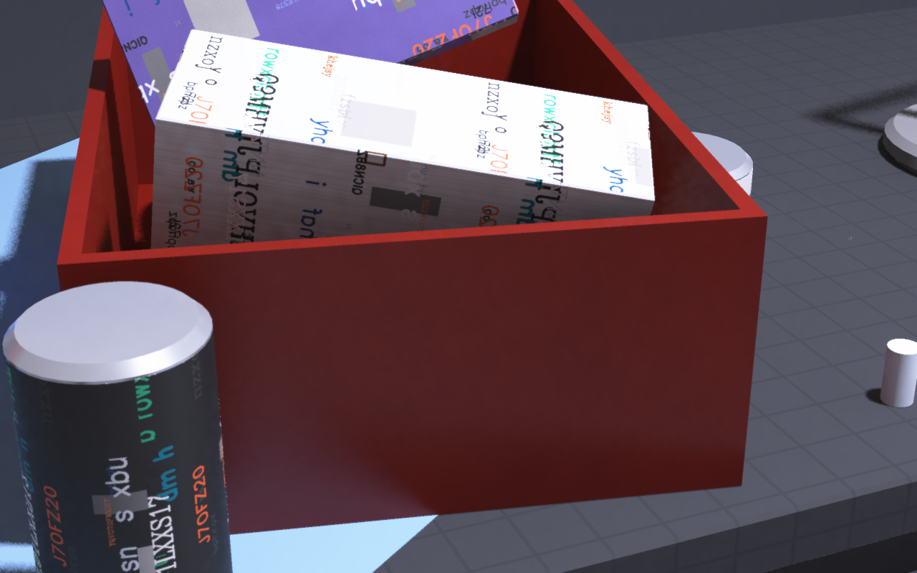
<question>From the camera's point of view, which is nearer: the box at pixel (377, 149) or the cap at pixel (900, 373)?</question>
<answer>The box</answer>
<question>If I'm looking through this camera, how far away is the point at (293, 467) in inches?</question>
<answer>22.5 inches</answer>
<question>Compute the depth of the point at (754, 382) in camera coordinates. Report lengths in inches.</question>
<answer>27.1 inches</answer>
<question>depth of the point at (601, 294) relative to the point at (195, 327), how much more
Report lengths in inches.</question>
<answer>3.5 inches</answer>
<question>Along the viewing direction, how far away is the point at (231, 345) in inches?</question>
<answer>21.5 inches</answer>
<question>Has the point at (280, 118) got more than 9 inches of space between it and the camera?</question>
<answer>Yes</answer>
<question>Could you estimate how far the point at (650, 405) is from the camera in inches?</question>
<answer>23.1 inches</answer>
